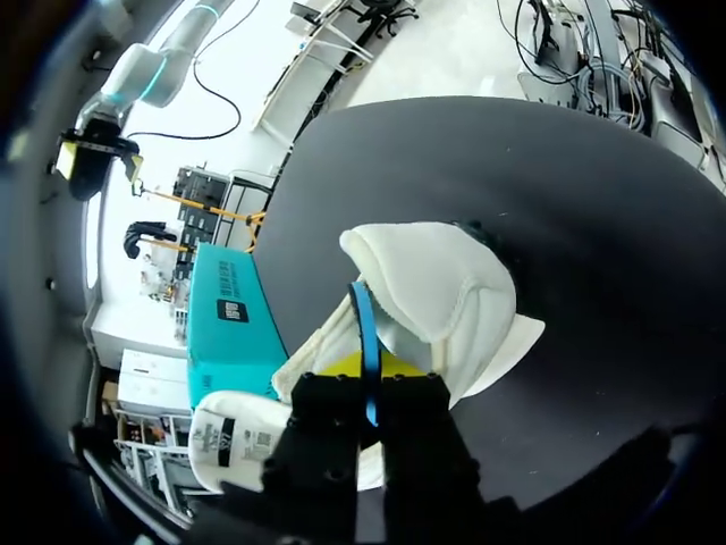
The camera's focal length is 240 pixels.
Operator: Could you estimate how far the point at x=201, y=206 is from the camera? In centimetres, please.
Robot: 181.7 cm.
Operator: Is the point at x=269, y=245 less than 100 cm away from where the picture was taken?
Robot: Yes.
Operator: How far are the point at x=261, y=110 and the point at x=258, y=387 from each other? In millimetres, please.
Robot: 2640 mm.
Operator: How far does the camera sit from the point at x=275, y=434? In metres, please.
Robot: 0.114 m.
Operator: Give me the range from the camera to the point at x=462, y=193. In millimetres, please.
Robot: 180 mm.
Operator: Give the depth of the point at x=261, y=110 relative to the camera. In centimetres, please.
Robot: 194.5 cm.
